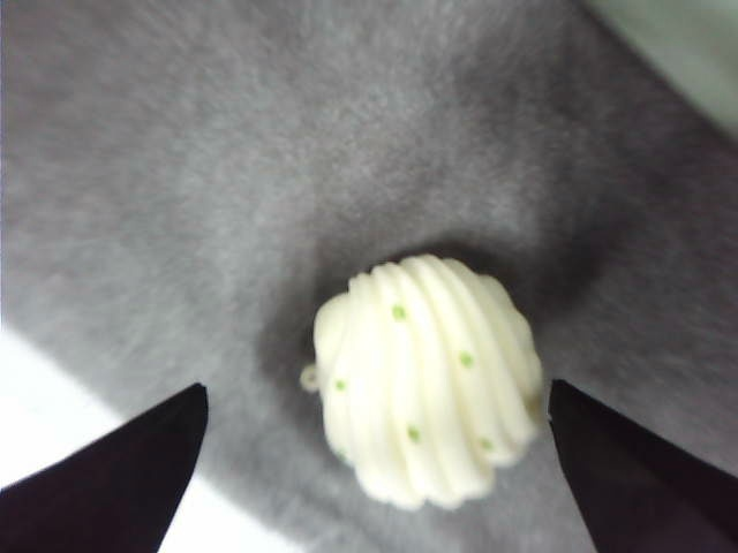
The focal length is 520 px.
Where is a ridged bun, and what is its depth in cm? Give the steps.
Location: (427, 375)
Edges: (375, 267), (479, 497)
Size in the image = sqrt((479 - 375)**2 + (497 - 267)**2) = 252 px
True size ~ 5.3 cm
Distance = focal length * true size / size in the image = 520 * 5.3 / 252 = 10.9 cm
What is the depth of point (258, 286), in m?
0.135
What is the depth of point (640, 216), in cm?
12.9
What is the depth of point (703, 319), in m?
0.133
